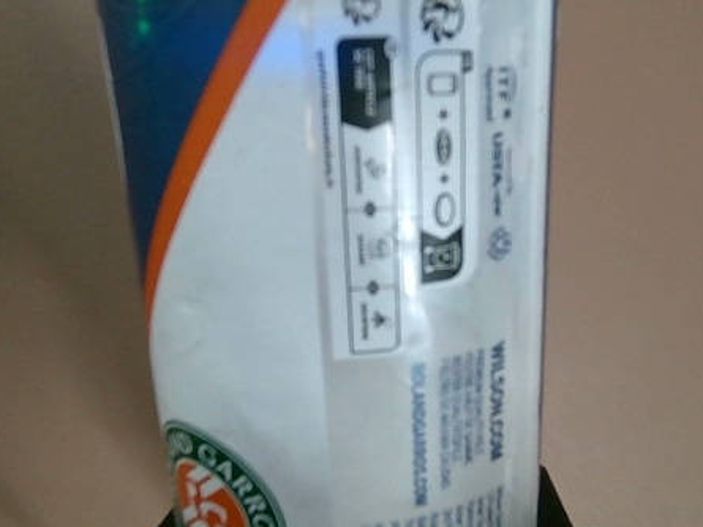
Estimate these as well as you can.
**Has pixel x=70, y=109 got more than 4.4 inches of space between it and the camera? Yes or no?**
Yes

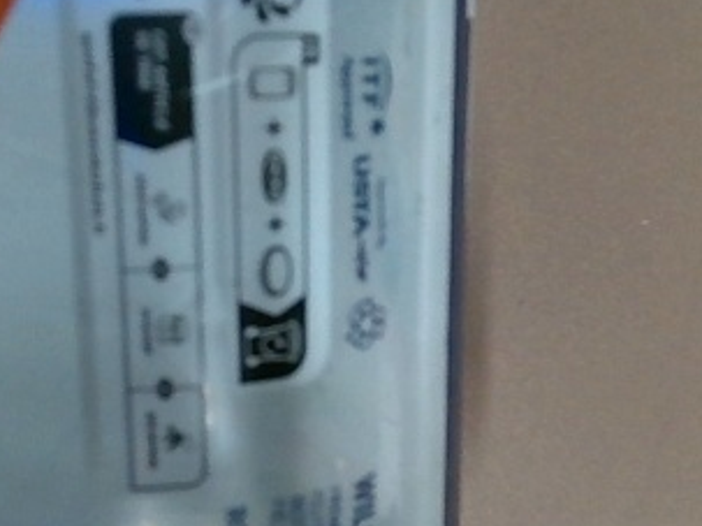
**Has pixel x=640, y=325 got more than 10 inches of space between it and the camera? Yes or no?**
No

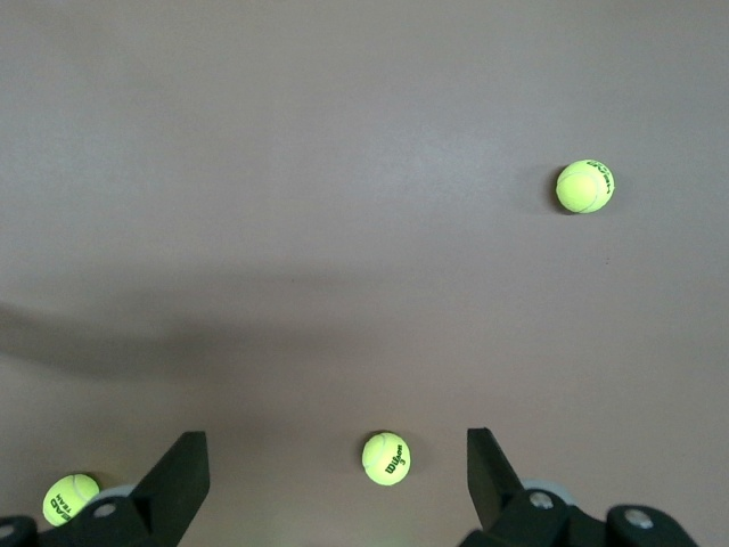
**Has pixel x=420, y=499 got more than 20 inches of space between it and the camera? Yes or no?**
Yes

